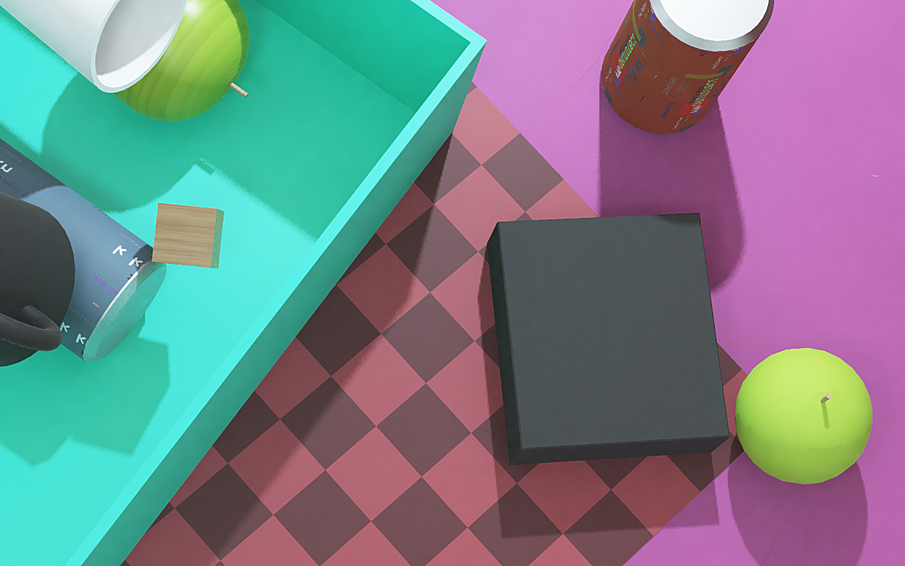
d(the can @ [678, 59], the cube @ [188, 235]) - 26.5 cm
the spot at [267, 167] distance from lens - 107.4 cm
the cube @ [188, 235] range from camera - 97.1 cm
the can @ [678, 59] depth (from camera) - 102.0 cm
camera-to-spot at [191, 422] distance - 90.8 cm
